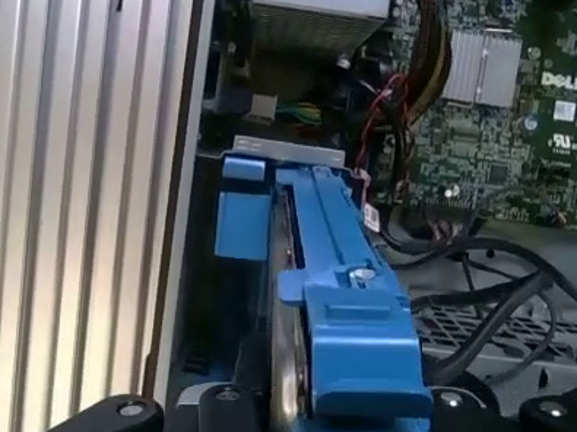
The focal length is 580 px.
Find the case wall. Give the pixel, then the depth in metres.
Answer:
(186, 191), 0.216 metres

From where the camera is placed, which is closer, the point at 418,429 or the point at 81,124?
the point at 418,429

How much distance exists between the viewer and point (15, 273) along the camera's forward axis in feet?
1.237

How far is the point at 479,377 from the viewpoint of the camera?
0.307 meters

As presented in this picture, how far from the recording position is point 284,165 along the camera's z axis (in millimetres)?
232

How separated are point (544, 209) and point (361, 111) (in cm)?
15.3

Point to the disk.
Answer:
(336, 323)

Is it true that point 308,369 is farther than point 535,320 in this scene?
No

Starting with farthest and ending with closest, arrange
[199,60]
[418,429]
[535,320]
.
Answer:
[535,320] → [199,60] → [418,429]

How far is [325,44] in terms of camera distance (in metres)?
0.287

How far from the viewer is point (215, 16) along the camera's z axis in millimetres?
218

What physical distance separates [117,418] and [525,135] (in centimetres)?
33.5

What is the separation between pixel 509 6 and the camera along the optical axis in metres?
0.357

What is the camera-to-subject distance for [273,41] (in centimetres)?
29.8

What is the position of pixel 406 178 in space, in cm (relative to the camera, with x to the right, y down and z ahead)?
(7.5, -2.4, 37.1)

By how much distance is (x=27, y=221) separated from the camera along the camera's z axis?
0.375 m

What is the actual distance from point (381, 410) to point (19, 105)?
1.121 ft

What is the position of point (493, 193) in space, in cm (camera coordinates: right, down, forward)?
(13.0, -1.5, 37.2)
